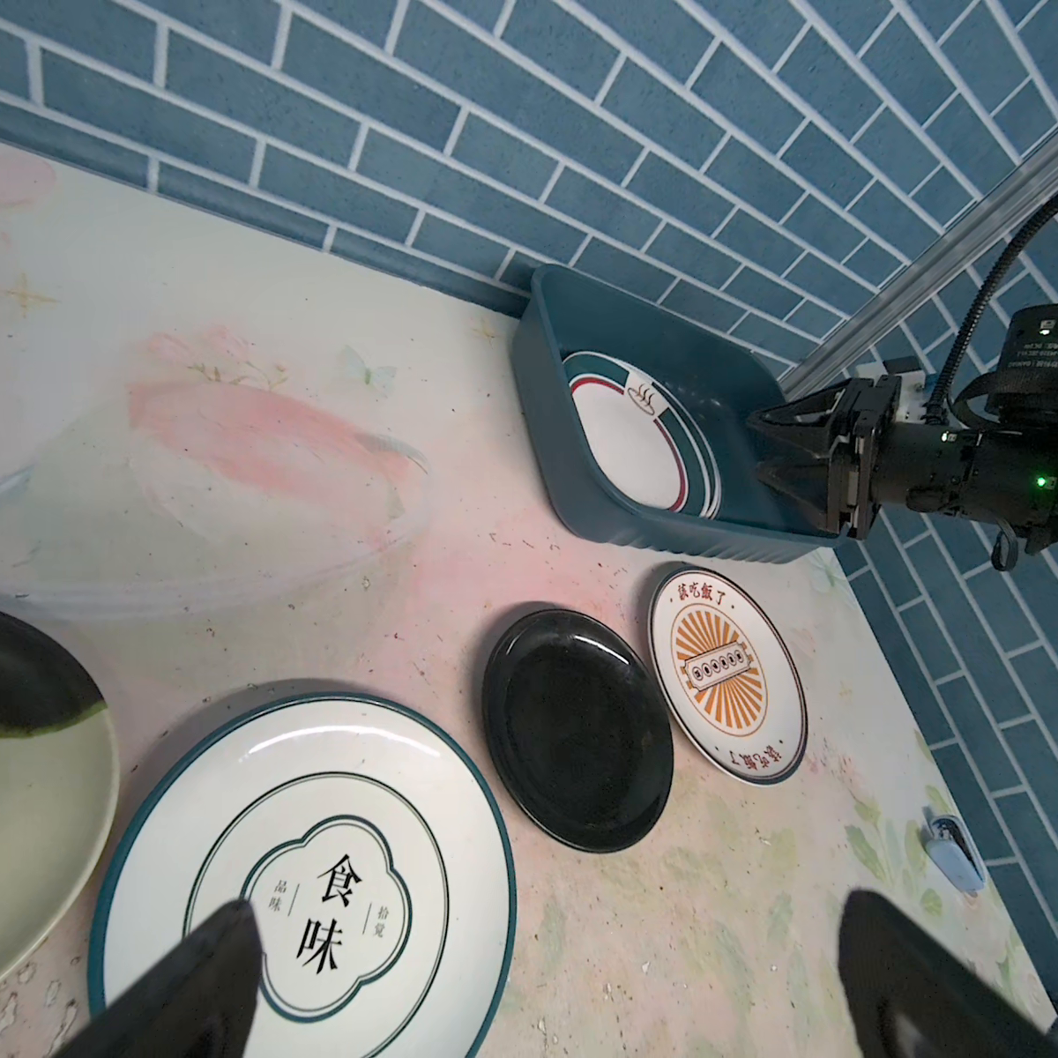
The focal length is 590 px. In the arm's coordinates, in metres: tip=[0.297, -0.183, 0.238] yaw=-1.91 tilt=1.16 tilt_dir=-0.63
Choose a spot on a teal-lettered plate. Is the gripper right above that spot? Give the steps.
Teal-lettered plate: at (326, 813)
Where the gripper would land: (244, 989)
Error right in the image ≈ 0.020 m
Error up in the image ≈ 0.069 m
Image right, in the arm's axes = (cos(yaw), sin(yaw)) = (cos(-1.91), sin(-1.91)) = (-0.333, -0.943)
Image up, in the arm's axes = (-sin(yaw), cos(yaw)) = (0.943, -0.333)
Move = error right × image right + error up × image up = 0.020 × (-0.333, -0.943) + 0.069 × (0.943, -0.333) = (0.058, -0.042) m
Goal = tip + move = (0.297, -0.183) + (0.058, -0.042) = (0.355, -0.225) m
Length of the move = √(0.058² + (-0.042)²) = 0.072 m
Lined up (within 0.02 m)? 0.072 ≥ 0.02, so no
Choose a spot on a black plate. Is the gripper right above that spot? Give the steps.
Black plate: at (573, 703)
Where the gripper would land: (244, 989)
Error right in the image ≈ 0.167 m
Error up in the image ≈ 0.153 m
Image right, in the arm's axes = (cos(yaw), sin(yaw)) = (cos(-1.91), sin(-1.91)) = (-0.333, -0.943)
Image up, in the arm's axes = (-sin(yaw), cos(yaw)) = (0.943, -0.333)
Move = error right × image right + error up × image up = 0.167 × (-0.333, -0.943) + 0.153 × (0.943, -0.333) = (0.089, -0.208) m
Goal = tip + move = (0.297, -0.183) + (0.089, -0.208) = (0.386, -0.391) m
Length of the move = √(0.089² + (-0.208)²) = 0.226 m
Lined up (within 0.02 m)? 0.226 ≥ 0.02, so no
